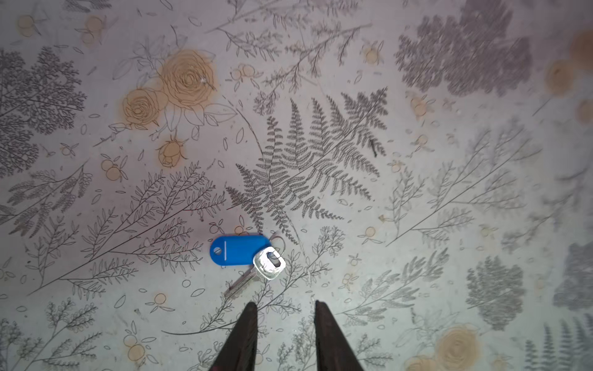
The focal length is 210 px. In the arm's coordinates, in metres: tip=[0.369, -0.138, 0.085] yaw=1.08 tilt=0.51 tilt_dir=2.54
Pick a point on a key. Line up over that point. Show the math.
Key: at (269, 265)
Going straight down, the gripper lands at: (280, 266)
Gap right in the picture ≈ -0.009 m
Gap up in the picture ≈ 0.001 m
Picture right, in the arm's axes = (cos(yaw), sin(yaw)) = (cos(1.08), sin(1.08)) = (0.471, 0.882)
Picture up, in the arm's axes = (-sin(yaw), cos(yaw)) = (-0.882, 0.471)
Move = gap right × picture right + gap up × picture up = -0.009 × (0.471, 0.882) + 0.001 × (-0.882, 0.471) = (-0.005, -0.007) m
New position = tip + move = (0.369, -0.138) + (-0.005, -0.007) = (0.364, -0.145) m
Length of the move = √((-0.005)² + (-0.007)²) = 0.009 m
Lined up already (within 0.02 m)? 0.009 < 0.02, so yes
